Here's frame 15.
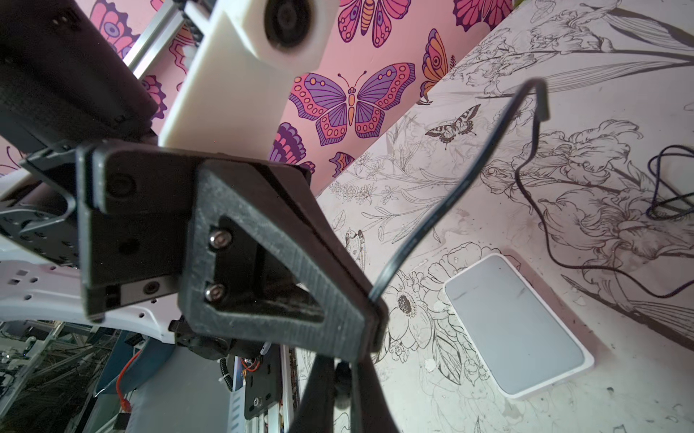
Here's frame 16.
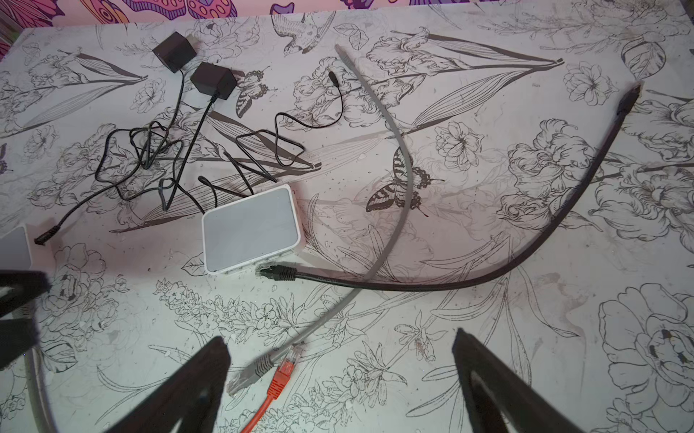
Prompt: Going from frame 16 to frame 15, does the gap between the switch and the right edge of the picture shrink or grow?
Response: Shrink.

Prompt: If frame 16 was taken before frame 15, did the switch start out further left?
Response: Yes.

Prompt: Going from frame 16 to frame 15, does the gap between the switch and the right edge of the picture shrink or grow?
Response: Shrink.

